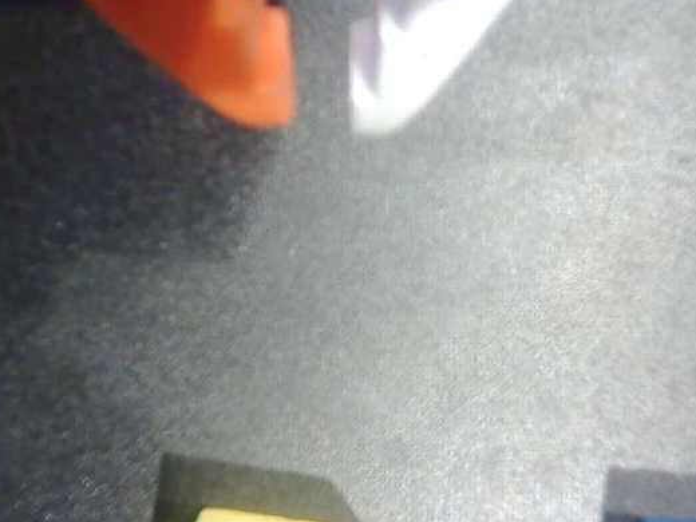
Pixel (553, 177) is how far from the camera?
0.114 m
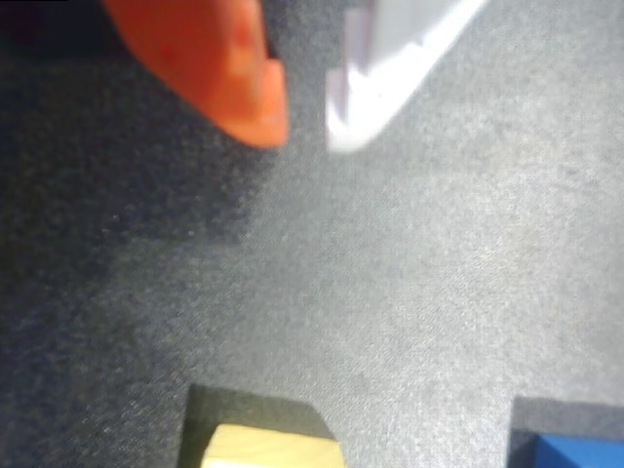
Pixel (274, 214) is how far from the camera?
0.109 m
